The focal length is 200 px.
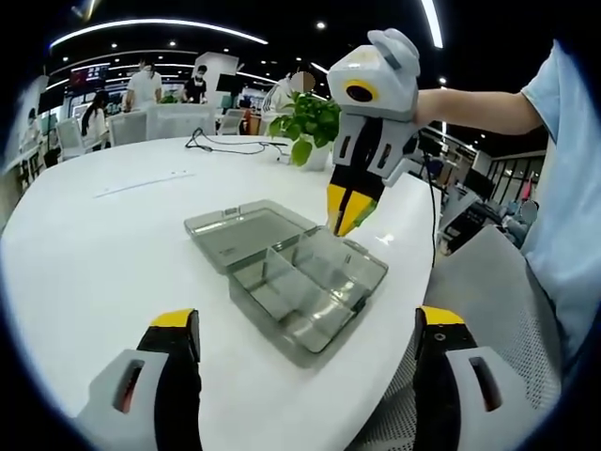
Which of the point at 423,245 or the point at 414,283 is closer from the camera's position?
the point at 414,283

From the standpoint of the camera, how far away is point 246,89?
414.2 cm

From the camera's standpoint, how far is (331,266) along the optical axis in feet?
0.929

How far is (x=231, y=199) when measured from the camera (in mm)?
382

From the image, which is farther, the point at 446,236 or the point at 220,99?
the point at 220,99

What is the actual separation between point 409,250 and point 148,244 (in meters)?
0.478

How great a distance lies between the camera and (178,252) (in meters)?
0.225

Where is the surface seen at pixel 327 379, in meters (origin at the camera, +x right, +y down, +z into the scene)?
(0.020, 0.142, 0.140)

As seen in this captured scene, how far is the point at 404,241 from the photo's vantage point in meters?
0.413

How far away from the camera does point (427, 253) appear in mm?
395

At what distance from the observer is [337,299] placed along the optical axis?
0.231 m

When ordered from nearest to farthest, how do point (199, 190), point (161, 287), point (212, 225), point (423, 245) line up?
point (161, 287) → point (212, 225) → point (199, 190) → point (423, 245)

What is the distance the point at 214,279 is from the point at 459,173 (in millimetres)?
5492

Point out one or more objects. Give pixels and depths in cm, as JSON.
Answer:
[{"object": "box", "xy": [283, 331], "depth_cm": 17.8}]

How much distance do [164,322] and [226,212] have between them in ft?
0.758

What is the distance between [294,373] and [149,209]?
0.347 meters

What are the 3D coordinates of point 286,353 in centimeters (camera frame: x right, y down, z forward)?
(-1.7, 12.1, 15.7)

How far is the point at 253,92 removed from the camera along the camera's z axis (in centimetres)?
424.6
